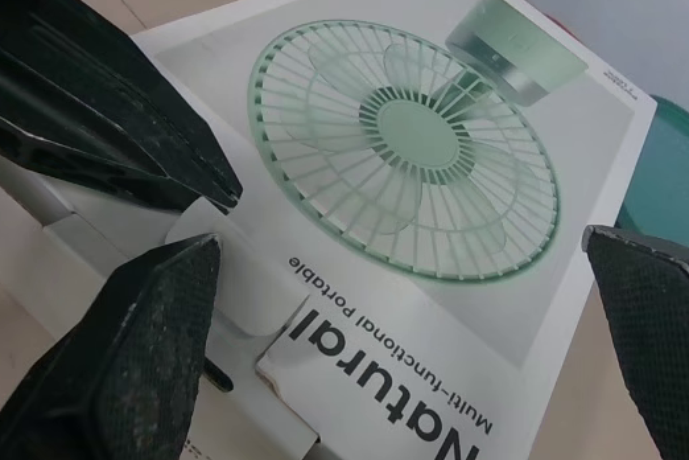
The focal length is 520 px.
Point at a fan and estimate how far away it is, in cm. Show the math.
Pixel: (400, 150)
Endpoints: (259, 58), (545, 245)
Size in the image = √((545 - 259)² + (245 - 58)²) = 342 px
Physical size ≈ 9.4 cm
Depth = focal length · physical size / size in the image = 520 · 9.4 / 342 = 14.3 cm
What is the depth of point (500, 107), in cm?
17.3
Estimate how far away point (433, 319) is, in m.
0.115
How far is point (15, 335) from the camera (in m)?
0.144
